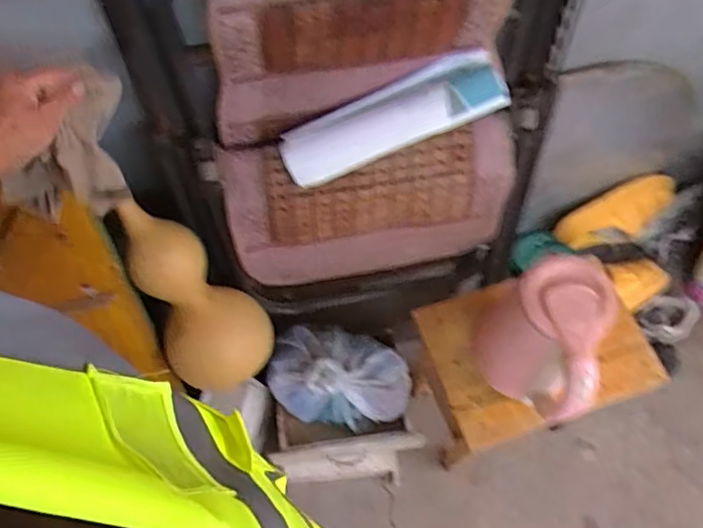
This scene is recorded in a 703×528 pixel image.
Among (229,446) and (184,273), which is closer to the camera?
(229,446)

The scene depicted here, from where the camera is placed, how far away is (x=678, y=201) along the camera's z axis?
1414 millimetres

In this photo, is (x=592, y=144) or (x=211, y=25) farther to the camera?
(x=592, y=144)

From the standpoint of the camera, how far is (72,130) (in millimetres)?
578

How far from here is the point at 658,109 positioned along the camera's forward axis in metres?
1.155

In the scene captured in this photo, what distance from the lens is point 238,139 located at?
0.882 m

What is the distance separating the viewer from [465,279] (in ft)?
3.828

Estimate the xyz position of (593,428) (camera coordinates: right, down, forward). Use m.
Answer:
(0.524, 0.356, 1.282)

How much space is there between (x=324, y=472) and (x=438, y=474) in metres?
0.256

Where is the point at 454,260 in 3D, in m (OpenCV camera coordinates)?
(0.195, -0.007, 1.120)

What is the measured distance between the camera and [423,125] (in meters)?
0.784

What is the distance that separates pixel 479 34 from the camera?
73.8 centimetres

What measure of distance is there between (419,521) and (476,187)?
0.761 metres

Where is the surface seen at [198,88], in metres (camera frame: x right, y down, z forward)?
(-0.215, -0.246, 0.829)

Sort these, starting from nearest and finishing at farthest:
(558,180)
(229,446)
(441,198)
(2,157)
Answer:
(229,446) → (2,157) → (441,198) → (558,180)

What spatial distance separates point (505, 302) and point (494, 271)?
0.256m

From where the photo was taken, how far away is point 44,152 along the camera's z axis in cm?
54.7

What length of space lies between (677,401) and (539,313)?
0.846 metres

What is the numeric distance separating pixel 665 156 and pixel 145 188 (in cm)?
108.8

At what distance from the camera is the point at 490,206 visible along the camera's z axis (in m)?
0.915

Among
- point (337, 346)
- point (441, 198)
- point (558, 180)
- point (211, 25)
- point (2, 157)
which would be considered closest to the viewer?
point (2, 157)

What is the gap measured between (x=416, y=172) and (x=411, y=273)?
0.326 m

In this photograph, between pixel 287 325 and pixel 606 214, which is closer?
pixel 287 325
